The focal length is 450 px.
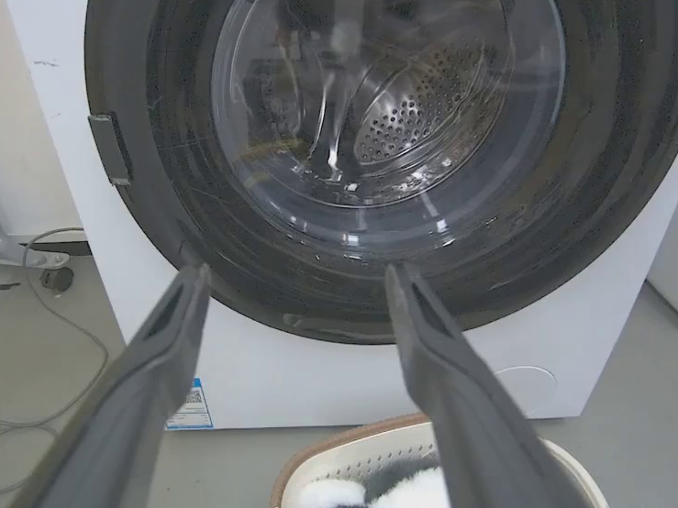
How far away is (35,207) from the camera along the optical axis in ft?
3.30

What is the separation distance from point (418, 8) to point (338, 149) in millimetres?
146

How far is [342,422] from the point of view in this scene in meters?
0.63

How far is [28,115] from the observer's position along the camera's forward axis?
88.0 cm

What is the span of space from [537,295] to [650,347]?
0.49 metres

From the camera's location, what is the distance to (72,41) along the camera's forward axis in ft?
1.13

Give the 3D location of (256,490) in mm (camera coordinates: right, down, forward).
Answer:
(-112, 318, 591)

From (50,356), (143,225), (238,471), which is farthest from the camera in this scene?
(50,356)

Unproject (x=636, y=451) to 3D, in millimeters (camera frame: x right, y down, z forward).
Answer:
(416, 278, 640)

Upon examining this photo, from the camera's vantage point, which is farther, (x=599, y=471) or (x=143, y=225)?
(x=599, y=471)

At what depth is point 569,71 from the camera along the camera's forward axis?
0.38 m

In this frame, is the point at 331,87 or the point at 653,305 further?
the point at 653,305

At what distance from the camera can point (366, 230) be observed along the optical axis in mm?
494

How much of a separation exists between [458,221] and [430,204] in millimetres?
33

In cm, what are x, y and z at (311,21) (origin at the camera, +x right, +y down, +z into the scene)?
(-2.4, -20.1, 38.1)

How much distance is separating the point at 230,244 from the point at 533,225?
11.56 inches

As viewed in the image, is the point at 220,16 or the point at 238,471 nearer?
the point at 220,16

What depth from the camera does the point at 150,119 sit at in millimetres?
362

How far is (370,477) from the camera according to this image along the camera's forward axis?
510 millimetres

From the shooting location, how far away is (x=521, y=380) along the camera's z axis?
0.60 m

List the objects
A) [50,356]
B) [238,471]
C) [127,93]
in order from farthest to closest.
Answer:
[50,356], [238,471], [127,93]

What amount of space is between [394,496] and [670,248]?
0.74 metres

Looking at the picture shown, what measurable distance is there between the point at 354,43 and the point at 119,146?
8.79 inches
